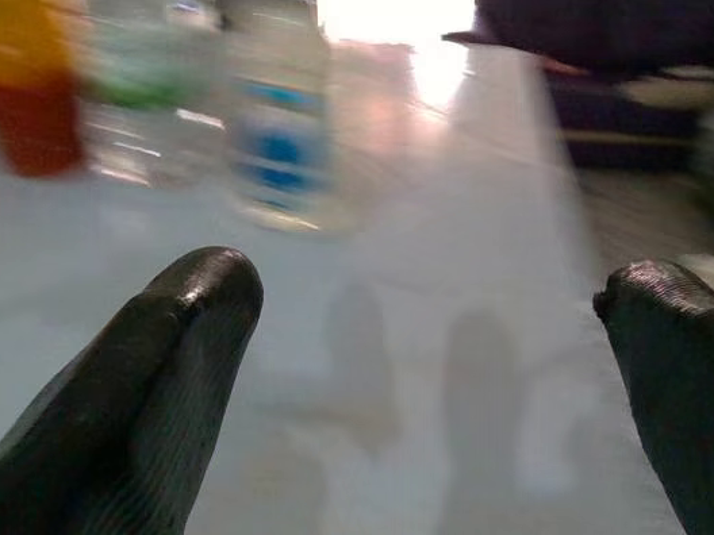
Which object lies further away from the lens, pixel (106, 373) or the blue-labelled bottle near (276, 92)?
The blue-labelled bottle near (276, 92)

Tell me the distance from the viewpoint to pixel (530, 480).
Approx. 21 cm

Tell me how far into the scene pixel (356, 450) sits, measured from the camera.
Approx. 22 cm

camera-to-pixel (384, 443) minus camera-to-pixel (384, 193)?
Approx. -18 cm

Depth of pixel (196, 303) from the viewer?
Approx. 8 cm

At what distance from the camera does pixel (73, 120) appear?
Approx. 35 cm

